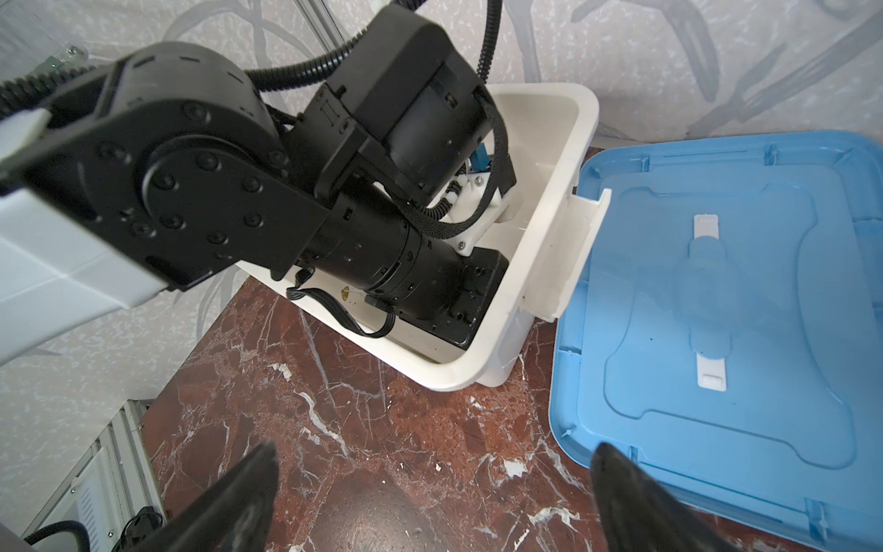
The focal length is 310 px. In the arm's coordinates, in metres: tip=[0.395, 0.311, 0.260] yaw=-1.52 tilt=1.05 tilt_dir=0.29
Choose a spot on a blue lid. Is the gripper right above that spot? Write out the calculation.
Blue lid: pixel (716, 335)
Spot straight below the gripper: (531, 468)
Gap right in the picture ≈ 0.177 m
Gap up in the picture ≈ 0.092 m
Picture right, in the arm's axes = (cos(yaw), sin(yaw)) = (cos(-1.52), sin(-1.52)) = (0.051, -0.999)
Picture up, in the arm's axes = (-sin(yaw), cos(yaw)) = (0.999, 0.051)
Move = gap right × picture right + gap up × picture up = 0.177 × (0.051, -0.999) + 0.092 × (0.999, 0.051) = (0.101, -0.172) m
New position = tip + move = (0.395, 0.311) + (0.101, -0.172) = (0.496, 0.139) m
Distance to move = √(0.101² + (-0.172)²) = 0.199 m
Lined up (within 0.02 m)? 0.199 ≥ 0.02, so no
